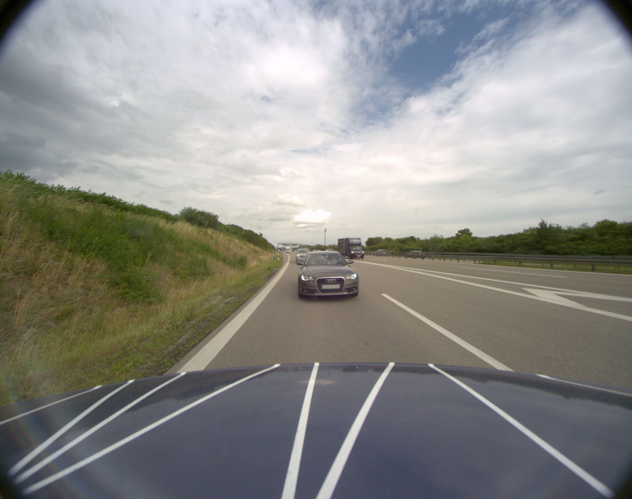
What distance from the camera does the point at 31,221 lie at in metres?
7.85

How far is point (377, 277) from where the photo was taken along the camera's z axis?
12445 mm

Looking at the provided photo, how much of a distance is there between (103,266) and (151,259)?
240 cm

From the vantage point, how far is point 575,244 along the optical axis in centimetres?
2911

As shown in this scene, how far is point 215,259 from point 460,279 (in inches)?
669

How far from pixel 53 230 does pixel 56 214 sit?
271 cm

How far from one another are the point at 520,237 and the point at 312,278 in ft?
148

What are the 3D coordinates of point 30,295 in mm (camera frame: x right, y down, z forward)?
(-7181, 1085, 5558)

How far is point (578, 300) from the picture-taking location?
6.32m

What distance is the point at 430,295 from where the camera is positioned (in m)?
7.46

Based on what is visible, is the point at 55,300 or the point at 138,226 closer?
the point at 55,300

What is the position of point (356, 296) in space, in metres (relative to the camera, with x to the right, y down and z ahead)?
(1.12, 1.27, 6.36)

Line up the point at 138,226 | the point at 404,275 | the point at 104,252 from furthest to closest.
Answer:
the point at 138,226 → the point at 404,275 → the point at 104,252

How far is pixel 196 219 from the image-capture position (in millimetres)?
46825

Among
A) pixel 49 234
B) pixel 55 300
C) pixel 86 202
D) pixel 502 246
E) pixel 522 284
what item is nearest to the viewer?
pixel 55 300

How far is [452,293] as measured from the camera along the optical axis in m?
7.79

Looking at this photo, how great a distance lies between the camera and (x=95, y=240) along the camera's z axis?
9.06 metres

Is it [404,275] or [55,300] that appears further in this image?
[404,275]

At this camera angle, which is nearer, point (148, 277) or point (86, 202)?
point (148, 277)

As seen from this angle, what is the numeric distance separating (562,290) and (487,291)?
2.53 meters

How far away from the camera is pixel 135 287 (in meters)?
7.61

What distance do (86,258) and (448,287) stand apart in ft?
44.6

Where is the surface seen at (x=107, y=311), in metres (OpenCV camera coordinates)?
(-6.21, 1.75, 6.56)
